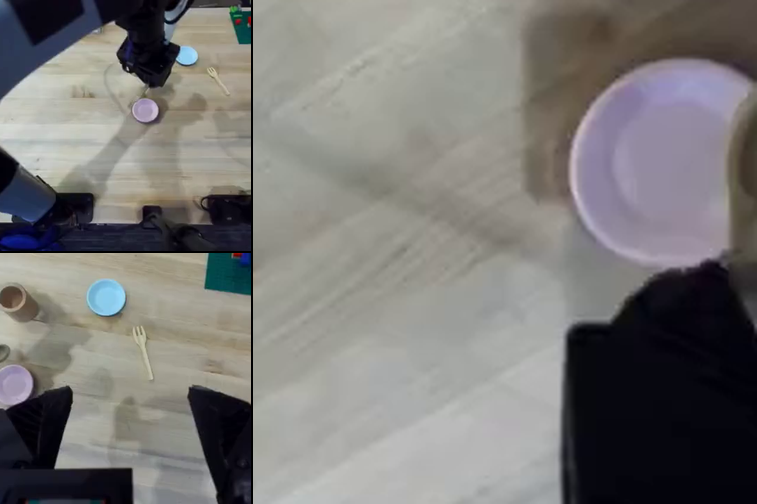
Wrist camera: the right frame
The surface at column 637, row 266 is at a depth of 13 inches.
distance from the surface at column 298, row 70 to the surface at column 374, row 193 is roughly 2 inches
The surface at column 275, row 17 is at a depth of 12 inches.
